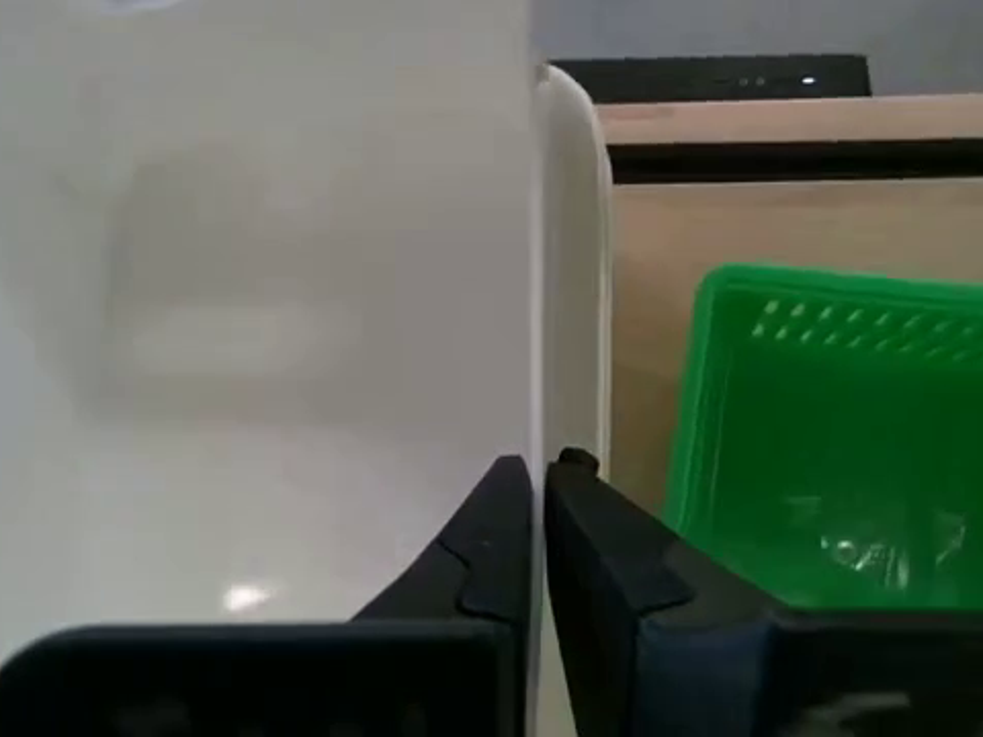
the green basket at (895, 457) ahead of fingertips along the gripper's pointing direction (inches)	3.8
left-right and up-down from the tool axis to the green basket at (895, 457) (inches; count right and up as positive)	[5.0, -1.9]
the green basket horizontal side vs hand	right
